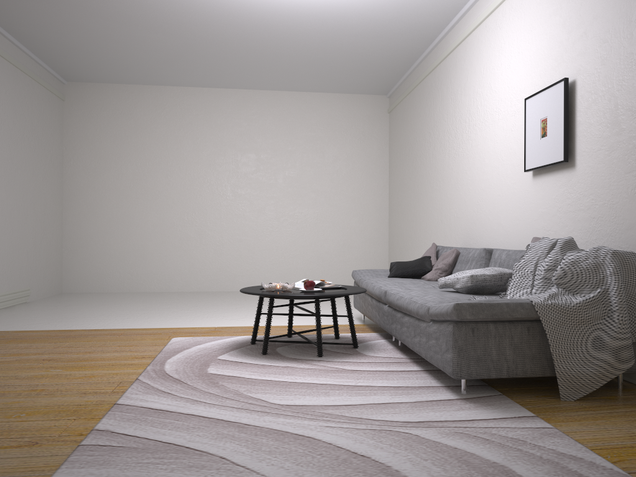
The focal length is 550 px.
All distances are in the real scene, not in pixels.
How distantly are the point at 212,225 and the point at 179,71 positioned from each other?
7.71 ft

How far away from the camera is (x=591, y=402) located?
2.76 m

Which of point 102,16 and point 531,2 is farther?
point 102,16

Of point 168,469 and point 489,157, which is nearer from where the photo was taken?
point 168,469

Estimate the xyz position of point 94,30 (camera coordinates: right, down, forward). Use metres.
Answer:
(-2.82, -2.39, 6.32)

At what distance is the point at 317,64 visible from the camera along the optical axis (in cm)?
750

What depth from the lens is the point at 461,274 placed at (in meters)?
3.72

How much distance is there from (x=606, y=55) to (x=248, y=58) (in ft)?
16.3

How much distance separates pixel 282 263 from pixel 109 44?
3.97 m

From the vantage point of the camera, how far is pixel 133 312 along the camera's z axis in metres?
6.19

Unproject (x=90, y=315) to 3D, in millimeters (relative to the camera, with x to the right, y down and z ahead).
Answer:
(-2658, 819, 5875)

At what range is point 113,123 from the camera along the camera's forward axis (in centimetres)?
847

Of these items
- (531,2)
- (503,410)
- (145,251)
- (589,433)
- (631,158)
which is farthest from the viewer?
(145,251)

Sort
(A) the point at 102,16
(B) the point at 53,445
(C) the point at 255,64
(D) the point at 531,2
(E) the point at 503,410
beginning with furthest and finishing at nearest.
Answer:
1. (C) the point at 255,64
2. (A) the point at 102,16
3. (D) the point at 531,2
4. (E) the point at 503,410
5. (B) the point at 53,445

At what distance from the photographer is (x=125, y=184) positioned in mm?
8493

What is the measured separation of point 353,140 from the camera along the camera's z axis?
9.02 m

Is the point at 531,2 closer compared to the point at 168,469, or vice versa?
the point at 168,469

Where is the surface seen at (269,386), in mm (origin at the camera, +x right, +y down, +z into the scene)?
(-381, 800, 2995)

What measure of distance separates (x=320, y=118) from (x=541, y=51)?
513 cm

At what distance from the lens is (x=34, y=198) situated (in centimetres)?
730

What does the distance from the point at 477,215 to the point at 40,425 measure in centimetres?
414

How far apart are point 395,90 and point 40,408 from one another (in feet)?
23.5

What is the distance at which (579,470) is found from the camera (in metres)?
1.91
